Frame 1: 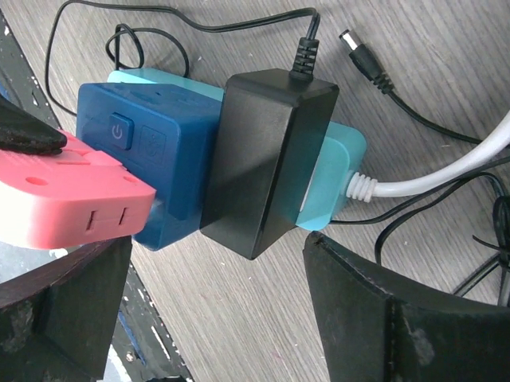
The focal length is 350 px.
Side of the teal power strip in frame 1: right.
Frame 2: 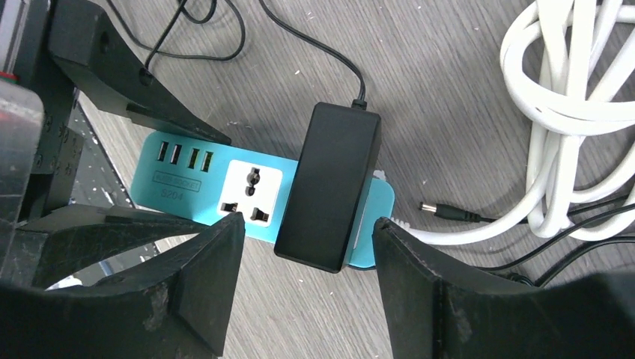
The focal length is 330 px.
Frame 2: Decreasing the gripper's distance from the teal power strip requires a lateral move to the left.
